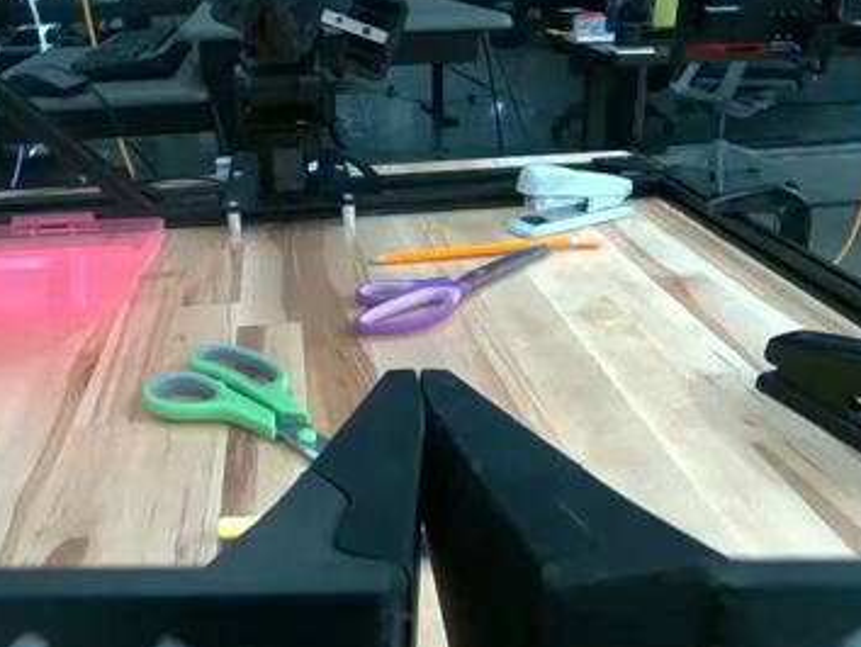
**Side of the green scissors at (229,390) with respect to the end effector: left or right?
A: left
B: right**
A: left

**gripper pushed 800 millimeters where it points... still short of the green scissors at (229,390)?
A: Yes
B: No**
B: No

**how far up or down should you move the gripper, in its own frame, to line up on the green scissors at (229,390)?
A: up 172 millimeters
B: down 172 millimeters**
B: down 172 millimeters

